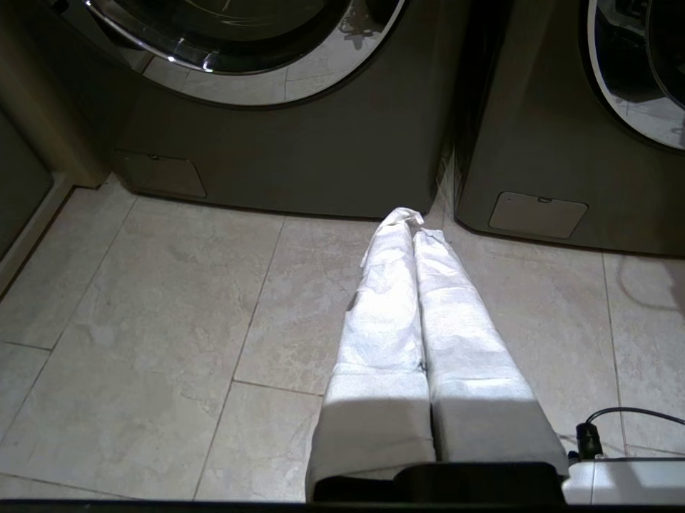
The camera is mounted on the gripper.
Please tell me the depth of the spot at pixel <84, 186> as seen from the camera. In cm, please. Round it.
107 centimeters.
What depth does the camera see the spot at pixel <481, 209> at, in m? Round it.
0.91 meters.
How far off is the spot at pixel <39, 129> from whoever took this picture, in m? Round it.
0.90 meters.
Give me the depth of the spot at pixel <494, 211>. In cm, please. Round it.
90 centimeters.
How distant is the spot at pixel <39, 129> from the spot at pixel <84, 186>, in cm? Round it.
18 centimeters.
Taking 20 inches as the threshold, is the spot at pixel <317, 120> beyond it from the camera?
Yes.
